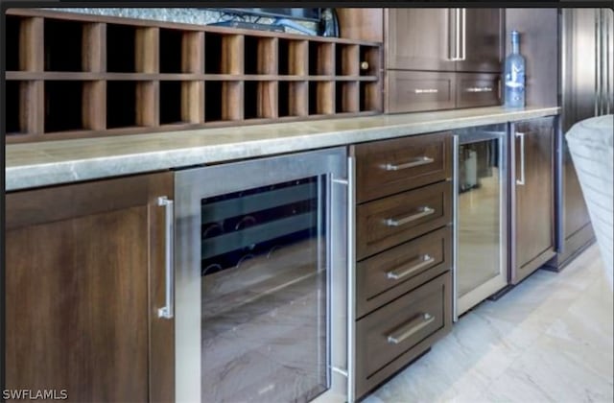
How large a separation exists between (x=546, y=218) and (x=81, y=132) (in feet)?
7.08

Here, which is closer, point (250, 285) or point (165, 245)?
point (165, 245)

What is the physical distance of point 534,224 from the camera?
101 inches

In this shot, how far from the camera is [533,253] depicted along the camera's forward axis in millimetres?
2557

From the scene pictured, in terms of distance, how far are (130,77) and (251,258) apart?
0.46 m

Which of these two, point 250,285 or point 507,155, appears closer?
point 250,285

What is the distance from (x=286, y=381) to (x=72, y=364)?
0.59 metres

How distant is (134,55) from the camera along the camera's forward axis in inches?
51.9

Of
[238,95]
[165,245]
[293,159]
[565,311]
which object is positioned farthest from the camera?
[565,311]

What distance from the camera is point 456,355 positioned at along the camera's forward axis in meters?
1.90

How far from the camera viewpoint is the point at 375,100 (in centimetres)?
208

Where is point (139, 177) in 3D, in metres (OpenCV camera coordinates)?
(-0.27, -0.04, 0.95)

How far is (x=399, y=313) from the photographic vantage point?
1.66m

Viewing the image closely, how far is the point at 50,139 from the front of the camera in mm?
1120

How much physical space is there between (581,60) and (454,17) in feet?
2.57

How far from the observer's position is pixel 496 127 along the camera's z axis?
2.21 m

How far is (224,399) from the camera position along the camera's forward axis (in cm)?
123

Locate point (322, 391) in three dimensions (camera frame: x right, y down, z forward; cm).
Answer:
(4, 48, 147)

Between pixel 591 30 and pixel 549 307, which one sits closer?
pixel 549 307

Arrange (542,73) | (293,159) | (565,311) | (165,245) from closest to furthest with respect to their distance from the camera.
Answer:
(165,245) < (293,159) < (565,311) < (542,73)

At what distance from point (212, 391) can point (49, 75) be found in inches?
27.2

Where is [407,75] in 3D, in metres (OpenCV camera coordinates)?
(0.37, -0.47, 2.18)

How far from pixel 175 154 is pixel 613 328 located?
4.84 feet
